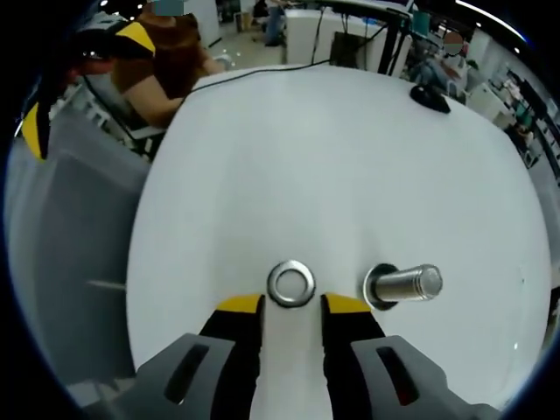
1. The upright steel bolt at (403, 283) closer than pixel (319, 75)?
Yes
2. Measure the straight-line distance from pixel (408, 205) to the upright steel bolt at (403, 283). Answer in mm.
103 mm
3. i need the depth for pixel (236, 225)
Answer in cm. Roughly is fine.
15 cm
